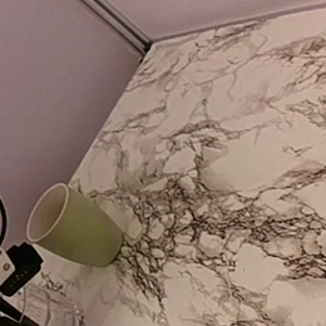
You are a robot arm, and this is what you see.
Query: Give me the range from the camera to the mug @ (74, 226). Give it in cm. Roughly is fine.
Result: ~49 centimetres
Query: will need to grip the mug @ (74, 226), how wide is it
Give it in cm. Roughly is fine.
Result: ~8 centimetres
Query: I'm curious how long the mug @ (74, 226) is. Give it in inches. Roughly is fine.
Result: ~5 inches
